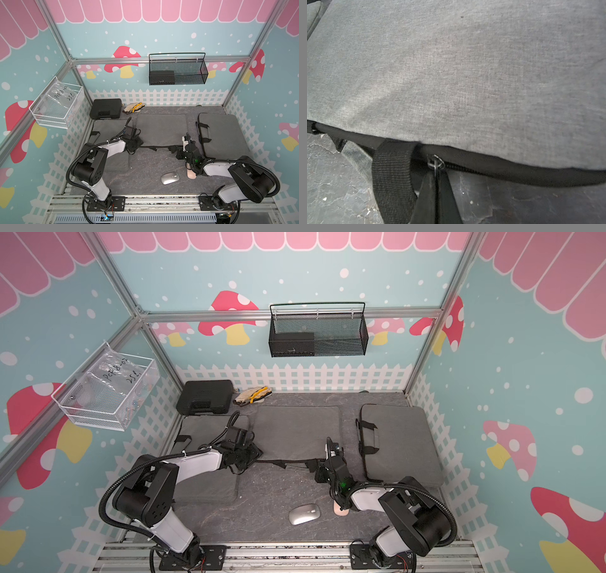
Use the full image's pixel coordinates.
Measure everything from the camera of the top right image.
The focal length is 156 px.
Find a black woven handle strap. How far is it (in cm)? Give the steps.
Pixel: (392, 185)
Endpoints: (372, 186), (412, 187)
Apparent size = √((412 - 372)² + (187 - 186)²) = 40 px
True size ≈ 2.7 cm
Depth = focal length × true size / apparent size = 156 × 2.7 / 40 = 10.5 cm
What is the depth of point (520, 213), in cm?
10.7
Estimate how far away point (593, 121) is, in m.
0.08
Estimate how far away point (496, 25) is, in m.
0.12
